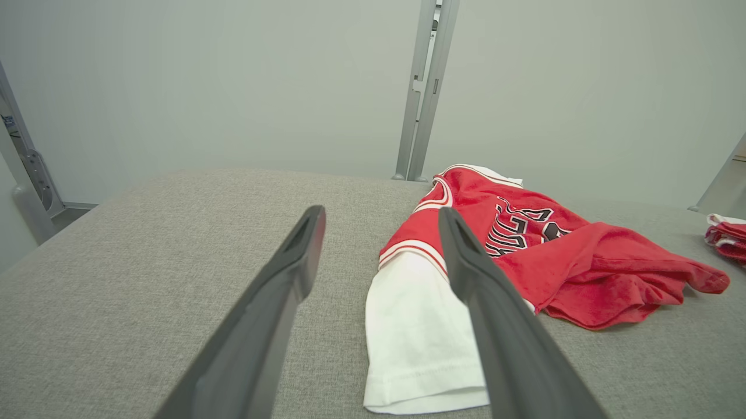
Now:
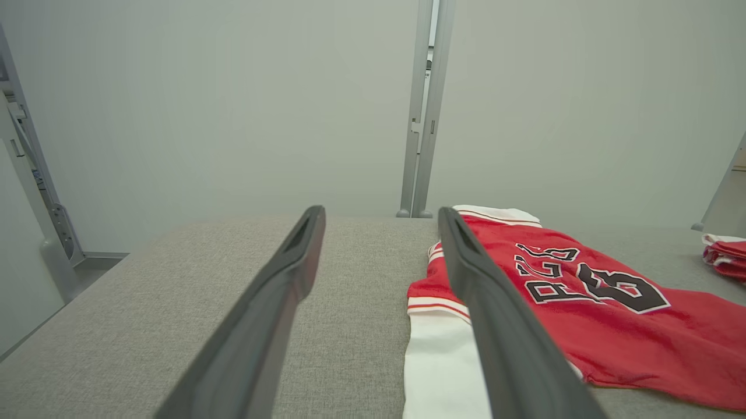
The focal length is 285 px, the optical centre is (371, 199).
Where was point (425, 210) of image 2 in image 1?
[422, 177]
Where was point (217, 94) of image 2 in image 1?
[202, 35]
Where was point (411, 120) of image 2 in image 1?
[413, 77]
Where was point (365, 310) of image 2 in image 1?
[353, 270]
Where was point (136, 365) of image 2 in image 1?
[97, 317]
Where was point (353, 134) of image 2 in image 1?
[350, 89]
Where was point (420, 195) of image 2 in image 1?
[417, 160]
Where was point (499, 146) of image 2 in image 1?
[504, 113]
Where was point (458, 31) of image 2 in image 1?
out of view
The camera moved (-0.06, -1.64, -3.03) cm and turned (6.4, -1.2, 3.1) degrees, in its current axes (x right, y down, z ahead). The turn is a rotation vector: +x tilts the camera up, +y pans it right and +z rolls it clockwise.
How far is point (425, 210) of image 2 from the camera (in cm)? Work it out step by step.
In image 1: (422, 177)
Lens distortion: small
With the camera's turn undone = (422, 177) rotated by (-6.4, 1.2, -3.1) degrees = (428, 206)
Disparity in y = 206 - 210 = -4 px, too small to triangulate
Depth ≈ 85.0 cm
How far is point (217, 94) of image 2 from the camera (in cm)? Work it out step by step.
In image 1: (202, 35)
Lens distortion: small
With the camera's turn undone = (202, 35) rotated by (-6.4, 1.2, -3.1) degrees = (211, 85)
Disparity in y = 85 - 94 = -9 px, too small to triangulate
Depth ≈ 70.5 cm
